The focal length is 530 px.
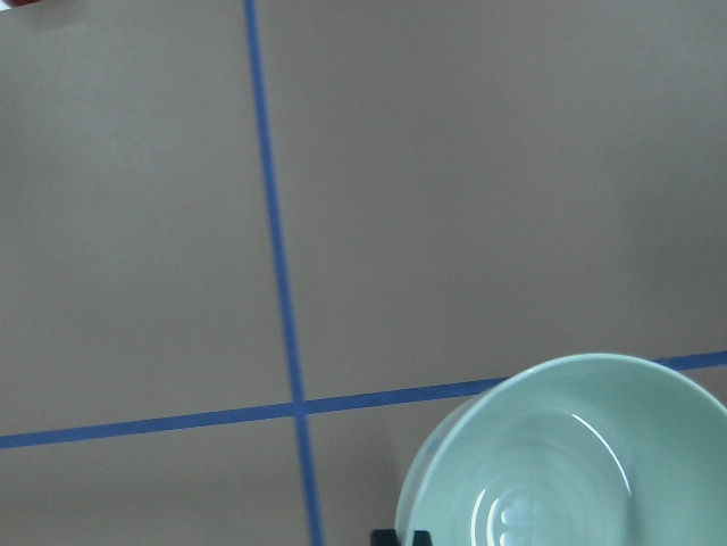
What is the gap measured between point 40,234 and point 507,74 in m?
0.412

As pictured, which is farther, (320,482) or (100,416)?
(100,416)

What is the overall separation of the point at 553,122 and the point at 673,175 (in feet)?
0.301

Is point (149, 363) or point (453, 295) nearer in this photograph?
point (453, 295)

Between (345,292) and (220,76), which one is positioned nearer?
(345,292)

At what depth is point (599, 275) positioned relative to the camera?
1.233 feet

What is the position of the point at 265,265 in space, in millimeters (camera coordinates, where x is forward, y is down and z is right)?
(419, -8, -78)

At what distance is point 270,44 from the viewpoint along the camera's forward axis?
445 mm

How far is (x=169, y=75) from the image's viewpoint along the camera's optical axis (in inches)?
18.01

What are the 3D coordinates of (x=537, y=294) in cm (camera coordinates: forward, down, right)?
(38.1, 1.3, 12.5)

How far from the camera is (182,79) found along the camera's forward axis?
0.455m

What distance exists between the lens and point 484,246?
0.392m

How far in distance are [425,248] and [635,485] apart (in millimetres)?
223

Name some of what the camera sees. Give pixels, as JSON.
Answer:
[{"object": "bowl", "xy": [568, 456]}]

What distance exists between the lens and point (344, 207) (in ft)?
1.360

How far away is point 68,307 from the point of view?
1.457 feet

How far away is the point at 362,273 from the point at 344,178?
0.256 feet

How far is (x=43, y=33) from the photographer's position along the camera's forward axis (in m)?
0.486
